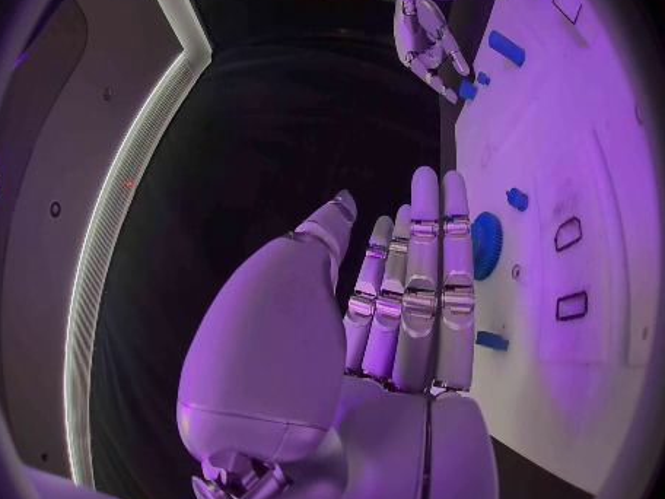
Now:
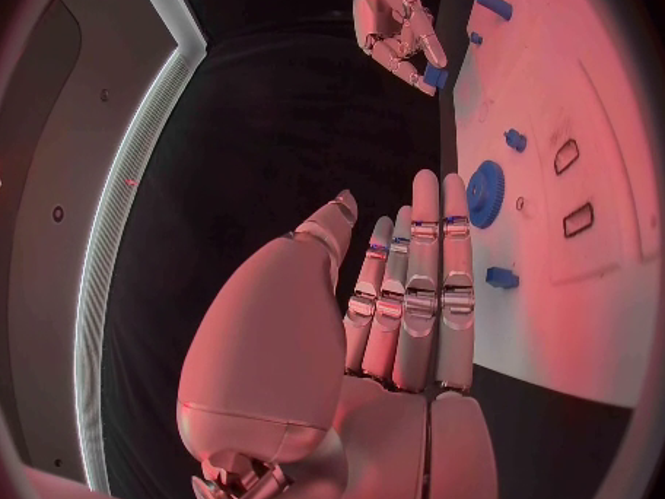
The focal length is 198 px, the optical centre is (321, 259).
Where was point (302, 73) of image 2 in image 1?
[305, 87]
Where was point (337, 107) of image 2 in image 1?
[339, 125]
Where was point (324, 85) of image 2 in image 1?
[327, 101]
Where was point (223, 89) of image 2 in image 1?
[226, 96]
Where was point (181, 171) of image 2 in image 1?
[180, 176]
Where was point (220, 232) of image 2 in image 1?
[217, 243]
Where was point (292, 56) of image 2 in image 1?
[296, 68]
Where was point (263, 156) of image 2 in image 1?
[262, 170]
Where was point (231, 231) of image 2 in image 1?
[227, 243]
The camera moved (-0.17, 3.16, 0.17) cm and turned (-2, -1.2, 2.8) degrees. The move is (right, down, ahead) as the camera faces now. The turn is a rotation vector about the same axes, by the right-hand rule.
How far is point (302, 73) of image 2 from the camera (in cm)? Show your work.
In image 1: (305, 87)
Lens distortion: too large to triangulate
Depth ≈ 77.3 cm
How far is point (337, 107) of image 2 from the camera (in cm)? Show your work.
In image 1: (339, 125)
Lens distortion: too large to triangulate
Depth ≈ 70.5 cm
